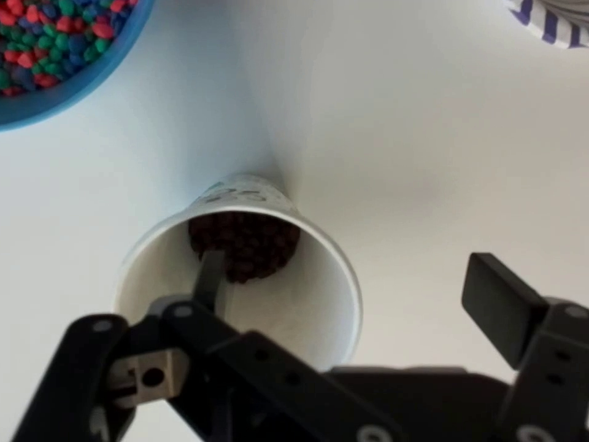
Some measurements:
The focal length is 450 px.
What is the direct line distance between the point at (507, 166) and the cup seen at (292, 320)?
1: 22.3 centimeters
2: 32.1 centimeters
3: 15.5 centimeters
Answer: 3: 15.5 centimeters
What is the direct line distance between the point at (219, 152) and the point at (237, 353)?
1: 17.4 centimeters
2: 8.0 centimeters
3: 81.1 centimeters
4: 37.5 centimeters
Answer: 1: 17.4 centimeters
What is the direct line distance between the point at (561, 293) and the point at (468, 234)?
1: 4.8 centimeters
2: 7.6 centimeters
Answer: 2: 7.6 centimeters
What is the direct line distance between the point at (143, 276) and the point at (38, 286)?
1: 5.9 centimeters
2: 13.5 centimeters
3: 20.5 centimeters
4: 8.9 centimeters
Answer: 2: 13.5 centimeters
